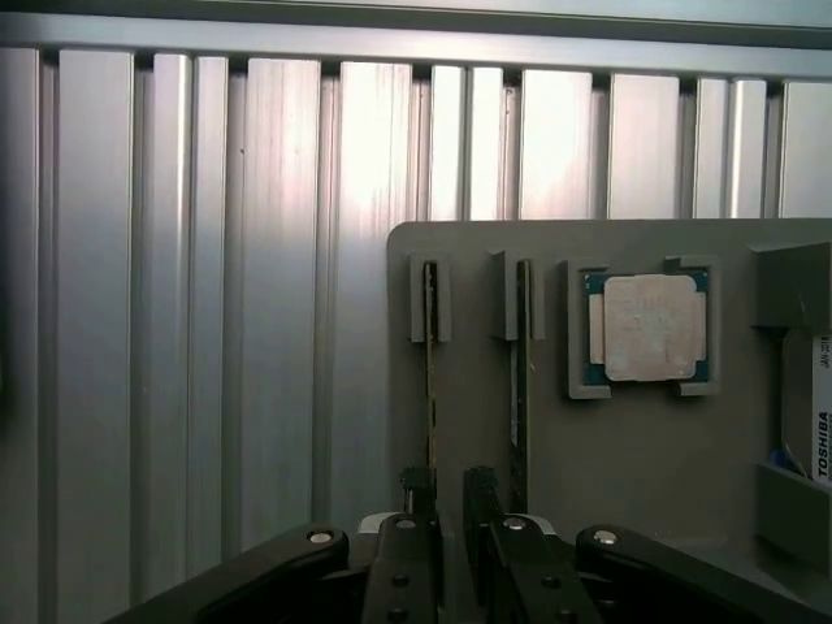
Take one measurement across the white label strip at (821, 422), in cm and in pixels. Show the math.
True size ≈ 5.7 cm
Edge pixels: (821, 336), (821, 484)
Size in pixels = 484 − 336 = 148 px
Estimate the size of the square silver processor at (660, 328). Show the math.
True size ≈ 4.8 cm
Edge pixels: (590, 328), (705, 328)
Size in pixels = 705 − 590 = 115 px
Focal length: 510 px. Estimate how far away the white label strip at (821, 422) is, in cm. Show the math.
Depth = focal length × true size / size in pixels = 510 × 5.7 / 148 = 19.6 cm
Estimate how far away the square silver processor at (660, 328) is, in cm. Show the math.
Depth = focal length × true size / size in pixels = 510 × 4.8 / 115 = 21.3 cm
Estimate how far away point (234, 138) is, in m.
0.224
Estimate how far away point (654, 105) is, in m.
0.227
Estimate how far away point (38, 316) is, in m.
0.219
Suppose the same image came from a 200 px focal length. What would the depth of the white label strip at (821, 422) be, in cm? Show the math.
Depth = focal length × true size / size in pixels = 200 × 5.7 / 148 = 7.7 cm
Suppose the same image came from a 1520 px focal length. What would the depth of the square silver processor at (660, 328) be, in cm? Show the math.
Depth = focal length × true size / size in pixels = 1520 × 4.8 / 115 = 63.4 cm
